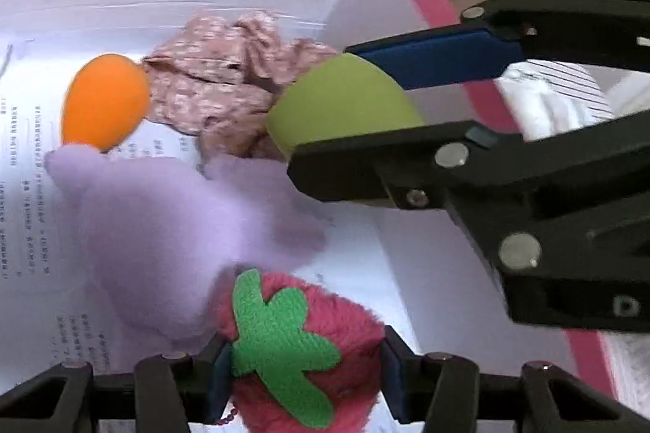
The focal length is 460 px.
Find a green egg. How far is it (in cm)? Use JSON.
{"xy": [340, 108], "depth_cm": 11.8}
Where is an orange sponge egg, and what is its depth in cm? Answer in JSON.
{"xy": [106, 102], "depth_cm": 18.3}
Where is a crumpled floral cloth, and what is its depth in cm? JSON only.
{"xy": [223, 83], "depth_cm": 21.1}
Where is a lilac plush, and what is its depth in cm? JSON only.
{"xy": [180, 218], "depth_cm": 17.3}
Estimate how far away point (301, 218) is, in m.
0.197
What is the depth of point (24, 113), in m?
0.198
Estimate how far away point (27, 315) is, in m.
0.166
